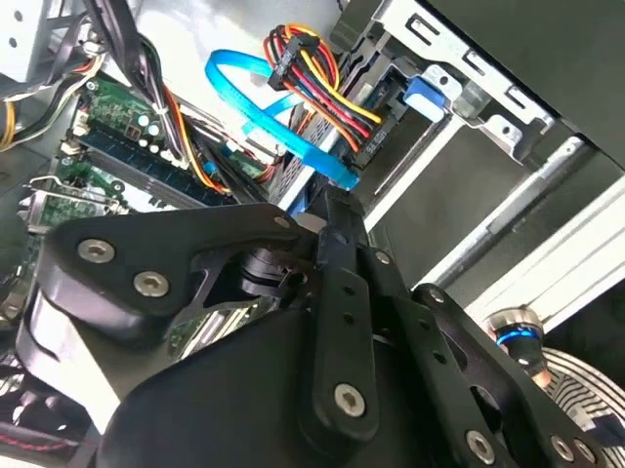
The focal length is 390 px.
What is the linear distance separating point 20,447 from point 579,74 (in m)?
0.41

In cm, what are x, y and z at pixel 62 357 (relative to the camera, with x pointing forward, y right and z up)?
(6.9, -4.5, -2.3)

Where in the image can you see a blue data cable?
[269,111]

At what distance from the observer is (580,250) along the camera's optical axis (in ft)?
1.29

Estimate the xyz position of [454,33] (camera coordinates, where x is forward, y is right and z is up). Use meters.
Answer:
(0.132, 0.049, 0.068)

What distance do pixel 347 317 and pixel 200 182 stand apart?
257 mm

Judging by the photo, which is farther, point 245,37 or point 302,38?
point 245,37

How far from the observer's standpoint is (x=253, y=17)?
0.28 metres

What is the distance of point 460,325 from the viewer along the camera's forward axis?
0.347 ft

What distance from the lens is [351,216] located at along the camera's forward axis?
0.457 feet

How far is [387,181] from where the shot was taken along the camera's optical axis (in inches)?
7.14

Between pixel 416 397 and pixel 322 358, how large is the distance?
0.079 feet

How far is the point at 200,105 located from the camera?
1.032 feet

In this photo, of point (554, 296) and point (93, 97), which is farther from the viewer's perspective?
point (554, 296)

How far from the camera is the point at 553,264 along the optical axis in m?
0.40

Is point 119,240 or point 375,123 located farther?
point 375,123

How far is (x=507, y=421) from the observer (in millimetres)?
89

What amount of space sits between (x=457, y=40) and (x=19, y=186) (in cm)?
32.0
